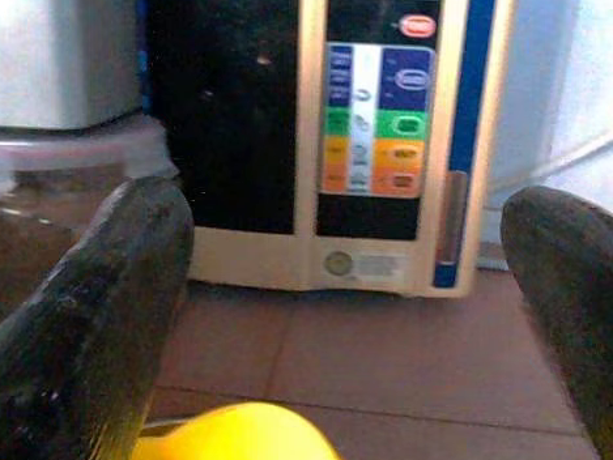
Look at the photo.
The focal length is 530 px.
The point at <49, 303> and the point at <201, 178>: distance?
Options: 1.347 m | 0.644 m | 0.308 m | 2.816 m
0.308 m
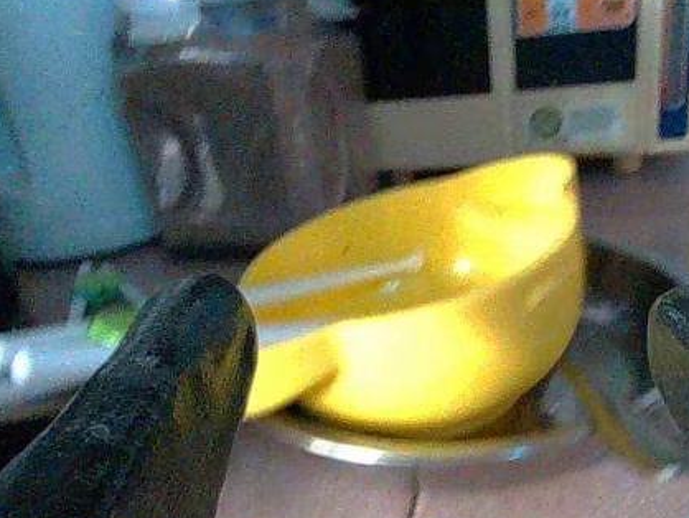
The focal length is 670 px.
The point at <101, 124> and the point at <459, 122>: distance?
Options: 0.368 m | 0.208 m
0.208 m
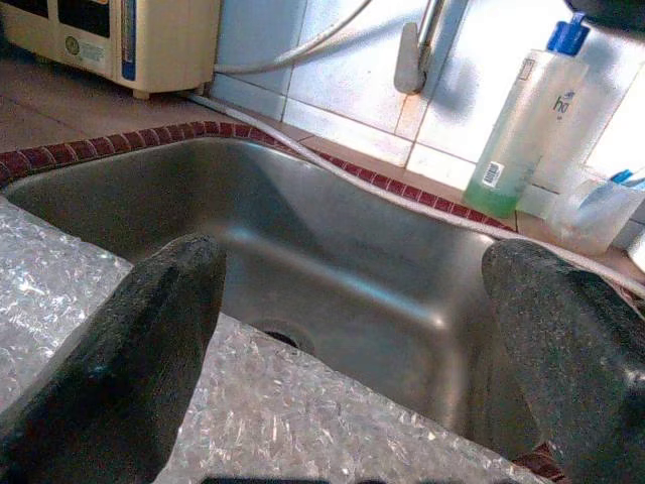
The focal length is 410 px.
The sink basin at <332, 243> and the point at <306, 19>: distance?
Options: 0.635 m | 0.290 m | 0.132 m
0.290 m
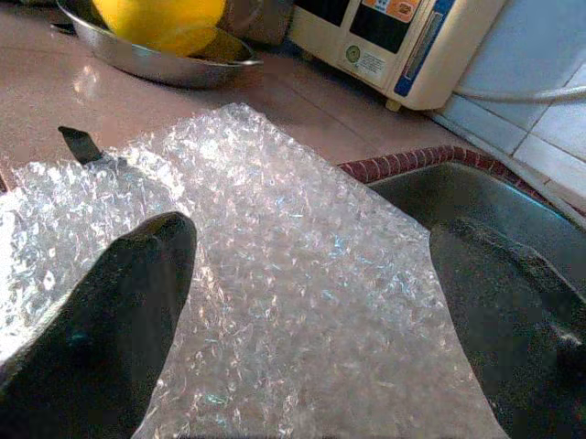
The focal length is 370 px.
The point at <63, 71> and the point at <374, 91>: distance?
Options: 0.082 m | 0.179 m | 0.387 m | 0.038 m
0.387 m
